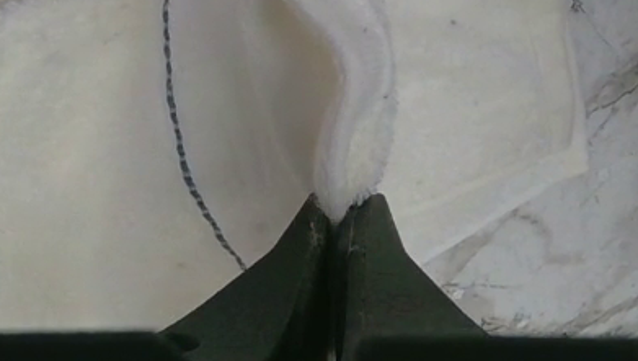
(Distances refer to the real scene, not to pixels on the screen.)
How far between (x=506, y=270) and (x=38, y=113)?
0.202 metres

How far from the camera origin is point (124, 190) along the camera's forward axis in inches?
9.00

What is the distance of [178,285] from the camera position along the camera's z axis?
0.816 feet

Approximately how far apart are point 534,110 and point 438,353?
25.6 cm

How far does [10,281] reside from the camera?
230 mm

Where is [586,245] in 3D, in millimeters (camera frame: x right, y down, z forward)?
(124, 30, 322)

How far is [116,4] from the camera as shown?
20.3 centimetres

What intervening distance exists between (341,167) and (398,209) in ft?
0.453

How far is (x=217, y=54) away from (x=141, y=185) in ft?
0.167

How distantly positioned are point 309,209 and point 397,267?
0.104 ft

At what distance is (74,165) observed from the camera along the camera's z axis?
8.69 inches

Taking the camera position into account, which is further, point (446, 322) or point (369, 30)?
point (369, 30)

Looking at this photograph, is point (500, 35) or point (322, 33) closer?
point (322, 33)

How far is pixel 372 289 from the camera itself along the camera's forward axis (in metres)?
0.092

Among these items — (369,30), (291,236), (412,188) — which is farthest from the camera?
(412,188)

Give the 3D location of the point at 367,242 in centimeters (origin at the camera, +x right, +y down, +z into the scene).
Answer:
(0.8, 0.9, 11.1)

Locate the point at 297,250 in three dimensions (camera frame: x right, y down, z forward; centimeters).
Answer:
(-0.3, 1.0, 10.8)

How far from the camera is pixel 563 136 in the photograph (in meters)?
0.286

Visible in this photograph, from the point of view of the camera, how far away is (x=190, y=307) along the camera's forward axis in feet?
0.831

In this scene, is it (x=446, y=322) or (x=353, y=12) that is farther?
(x=353, y=12)

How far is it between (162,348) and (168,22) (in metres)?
0.184

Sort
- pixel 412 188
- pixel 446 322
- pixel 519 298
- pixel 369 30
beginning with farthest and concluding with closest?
pixel 519 298 → pixel 412 188 → pixel 369 30 → pixel 446 322

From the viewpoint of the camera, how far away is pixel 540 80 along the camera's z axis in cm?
26.8
